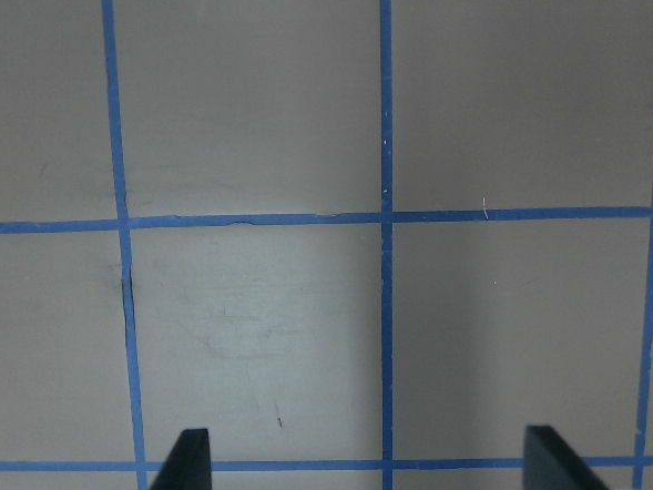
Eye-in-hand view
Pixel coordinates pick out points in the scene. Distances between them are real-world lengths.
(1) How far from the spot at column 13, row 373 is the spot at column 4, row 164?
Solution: About 19.8cm
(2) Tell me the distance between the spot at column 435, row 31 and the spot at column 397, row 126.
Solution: About 8.6cm
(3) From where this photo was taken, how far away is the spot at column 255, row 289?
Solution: About 47.6cm
